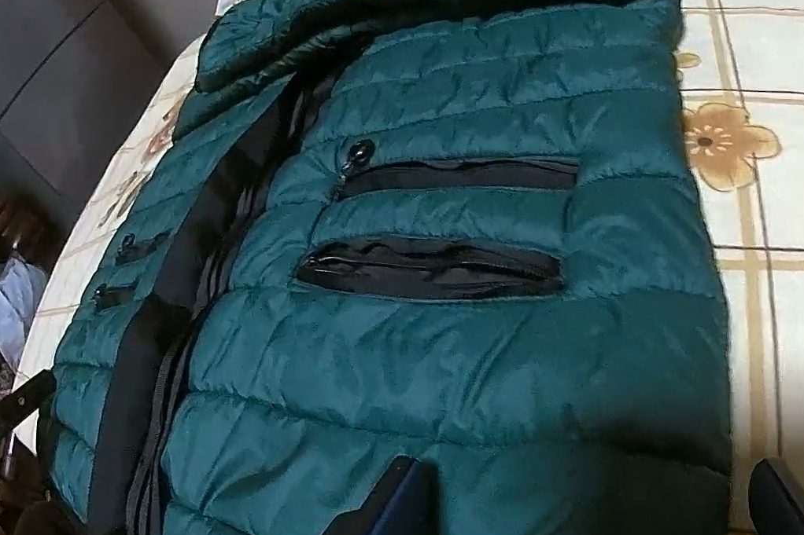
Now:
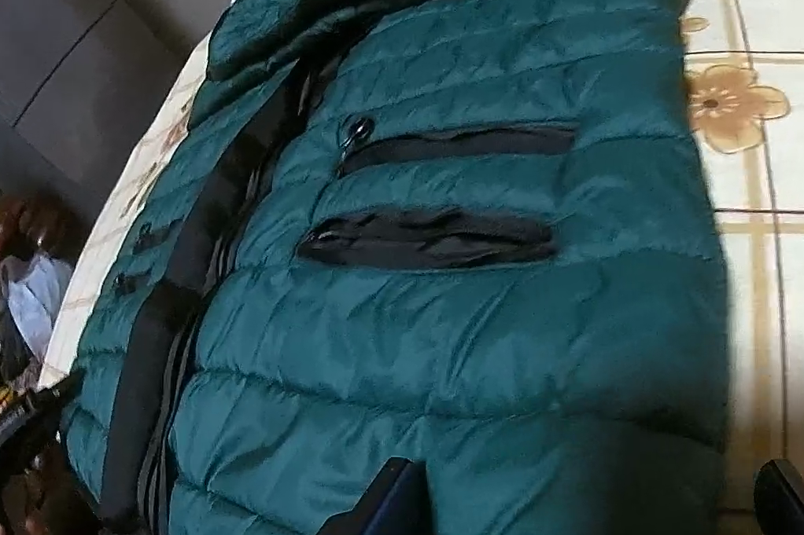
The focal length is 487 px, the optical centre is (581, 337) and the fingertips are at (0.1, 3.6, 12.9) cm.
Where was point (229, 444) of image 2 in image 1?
[227, 467]
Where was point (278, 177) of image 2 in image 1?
[273, 197]
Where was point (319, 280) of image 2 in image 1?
[323, 305]
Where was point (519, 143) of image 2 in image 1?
[524, 176]
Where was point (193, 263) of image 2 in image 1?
[183, 280]
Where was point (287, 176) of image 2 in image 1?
[283, 196]
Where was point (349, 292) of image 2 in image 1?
[357, 319]
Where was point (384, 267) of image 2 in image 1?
[392, 295]
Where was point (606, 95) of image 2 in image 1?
[609, 132]
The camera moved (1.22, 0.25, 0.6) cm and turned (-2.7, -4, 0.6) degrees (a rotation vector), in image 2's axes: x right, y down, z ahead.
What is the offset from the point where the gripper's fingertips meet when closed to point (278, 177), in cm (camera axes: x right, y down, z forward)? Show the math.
Same point in image 1: (273, 197)
Lens distortion: too large to triangulate
Depth by eye ≈ 20.0 cm
Right of the camera ≈ -15.2 cm
Down from the camera ≈ -8.0 cm
From the fingertips = (right, down, depth) - fingertips = (-15.2, -8.0, 20.0) - (0.1, 3.6, 12.9) = (-15.3, -11.6, 7.1) cm
Between the fingers? no
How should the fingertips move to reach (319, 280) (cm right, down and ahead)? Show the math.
Same point in image 1: (323, 305)
Lens distortion: large, but it has little effect on this depth
With the camera's turn undone = (323, 305) rotated by (2.7, 4, -0.6) degrees = (364, 286)
Parallax in x = 364 - 319 = 45 px
Pixels from centre = 364 - 581 = -217 px
Depth = (focal length × move right - pixels from centre × move ahead) / parallax = (487 × 1.22 - (-217) × 0.6) / 45 = (594.14 - (-130.2)) / 45 = 724.34 / 45 = 16.1 cm
Right of the camera ≈ -9.7 cm
Down from the camera ≈ -2.1 cm
From the fingertips = (right, down, depth) - fingertips = (-9.7, -2.1, 16.1) - (0.1, 3.6, 12.9) = (-9.8, -5.7, 3.2) cm
Between the fingers? no
